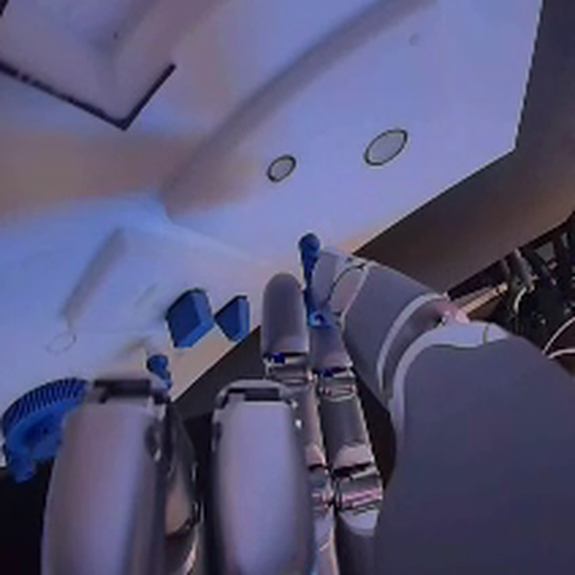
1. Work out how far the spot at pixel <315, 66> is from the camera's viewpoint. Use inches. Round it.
The depth is 5 in.
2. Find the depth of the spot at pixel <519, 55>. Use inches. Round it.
Looks like 6 in.
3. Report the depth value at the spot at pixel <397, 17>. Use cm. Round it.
Approximately 11 cm.
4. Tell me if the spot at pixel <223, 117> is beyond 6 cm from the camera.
Yes.
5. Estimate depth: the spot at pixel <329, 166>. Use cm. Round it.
17 cm, roughly.
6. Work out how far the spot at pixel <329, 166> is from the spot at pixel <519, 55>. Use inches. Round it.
4 in
